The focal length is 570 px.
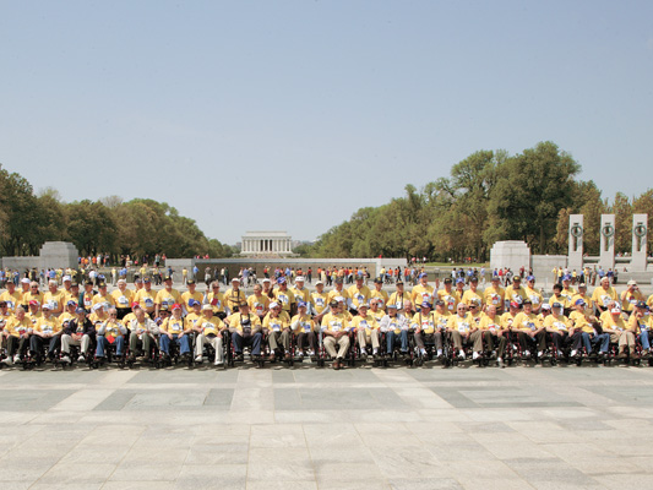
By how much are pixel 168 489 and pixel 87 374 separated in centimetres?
600

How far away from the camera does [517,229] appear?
6329 cm

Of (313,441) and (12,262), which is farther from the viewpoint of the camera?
(12,262)

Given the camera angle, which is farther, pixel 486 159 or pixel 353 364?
pixel 486 159

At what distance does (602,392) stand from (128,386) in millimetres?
7453

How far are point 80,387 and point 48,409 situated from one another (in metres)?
1.43

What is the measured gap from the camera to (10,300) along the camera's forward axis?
38.2ft

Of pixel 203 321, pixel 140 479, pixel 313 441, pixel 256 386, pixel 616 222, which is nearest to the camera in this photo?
pixel 140 479

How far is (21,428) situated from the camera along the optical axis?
22.0ft

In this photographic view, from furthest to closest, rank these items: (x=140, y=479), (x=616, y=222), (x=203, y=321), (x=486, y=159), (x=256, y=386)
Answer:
(x=486, y=159) → (x=616, y=222) → (x=203, y=321) → (x=256, y=386) → (x=140, y=479)

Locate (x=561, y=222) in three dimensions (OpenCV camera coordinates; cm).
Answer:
(2309, -223, 5797)

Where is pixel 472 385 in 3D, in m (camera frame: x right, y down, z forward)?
(2.38, 2.31, 9.53)

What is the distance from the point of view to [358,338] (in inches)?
432

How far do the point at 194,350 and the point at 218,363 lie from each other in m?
0.57

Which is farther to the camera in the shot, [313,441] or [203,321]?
[203,321]

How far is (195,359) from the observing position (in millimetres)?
10619

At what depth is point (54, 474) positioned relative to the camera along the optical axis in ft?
17.1

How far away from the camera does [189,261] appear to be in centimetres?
4235

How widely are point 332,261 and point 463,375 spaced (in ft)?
157

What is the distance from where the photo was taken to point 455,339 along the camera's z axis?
436 inches

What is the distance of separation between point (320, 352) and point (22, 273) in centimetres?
3982

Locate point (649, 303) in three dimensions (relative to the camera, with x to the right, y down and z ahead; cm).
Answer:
(679, 123, 1254)

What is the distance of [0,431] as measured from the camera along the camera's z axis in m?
6.53
